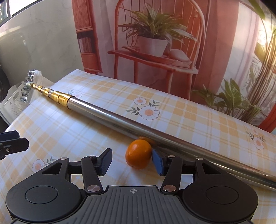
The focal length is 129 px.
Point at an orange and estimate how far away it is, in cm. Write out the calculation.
Position in the image: (138, 153)
Edge pixels: (132, 167), (145, 140)
Apparent size = sqrt((145 - 132)^2 + (167 - 140)^2) = 30 px
Actual size: about 4.0 cm
Depth = focal length * actual size / apparent size = 129 * 4.0 / 30 = 17.2 cm
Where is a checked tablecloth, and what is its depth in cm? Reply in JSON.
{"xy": [52, 127], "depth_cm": 22.9}
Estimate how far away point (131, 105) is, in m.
0.266
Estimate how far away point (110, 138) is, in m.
0.209
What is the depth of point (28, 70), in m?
0.830
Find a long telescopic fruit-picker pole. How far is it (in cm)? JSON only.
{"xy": [110, 118], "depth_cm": 20.8}
